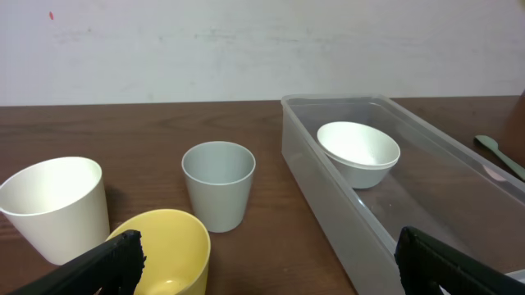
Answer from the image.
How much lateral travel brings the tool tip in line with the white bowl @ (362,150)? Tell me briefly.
Around 0.154 m right.

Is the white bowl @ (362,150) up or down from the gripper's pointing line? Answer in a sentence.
For pointing at the white bowl @ (362,150), the required vertical shift in the gripper frame is down.

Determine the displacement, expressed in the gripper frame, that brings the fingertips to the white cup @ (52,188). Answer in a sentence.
Using the gripper's own axes, the move from the fingertips to the white cup @ (52,188) is 0.214 m left, 0.081 m down and 0.149 m forward.

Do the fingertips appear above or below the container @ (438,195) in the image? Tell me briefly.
The fingertips appear below the container @ (438,195) in the image.

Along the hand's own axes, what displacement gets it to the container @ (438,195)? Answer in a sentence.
Measured from the fingertips in the gripper's frame, the container @ (438,195) lies 0.228 m right, 0.136 m down and 0.213 m forward.

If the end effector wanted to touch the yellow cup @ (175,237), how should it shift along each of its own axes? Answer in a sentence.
It's 0.076 m left, 0.098 m down and 0.101 m forward in the gripper's frame.

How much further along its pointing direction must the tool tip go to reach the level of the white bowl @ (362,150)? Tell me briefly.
Approximately 0.304 m.

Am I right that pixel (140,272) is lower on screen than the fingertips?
Yes.

